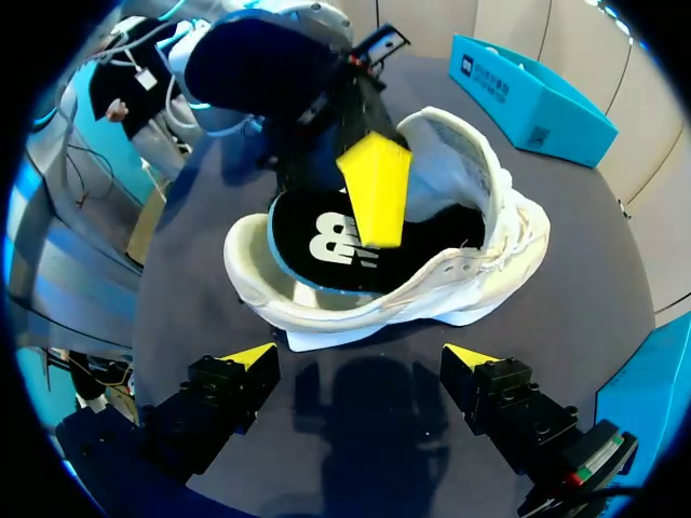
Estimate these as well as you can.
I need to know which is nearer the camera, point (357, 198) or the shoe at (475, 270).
point (357, 198)
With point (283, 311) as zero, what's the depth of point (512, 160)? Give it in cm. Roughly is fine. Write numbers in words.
sixteen centimetres
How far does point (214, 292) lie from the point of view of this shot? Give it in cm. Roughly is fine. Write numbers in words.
twenty-two centimetres
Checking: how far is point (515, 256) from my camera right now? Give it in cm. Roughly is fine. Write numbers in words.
fifteen centimetres
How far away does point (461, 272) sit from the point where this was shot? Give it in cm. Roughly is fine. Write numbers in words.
eleven centimetres
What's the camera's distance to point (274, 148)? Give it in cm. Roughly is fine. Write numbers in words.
thirteen centimetres
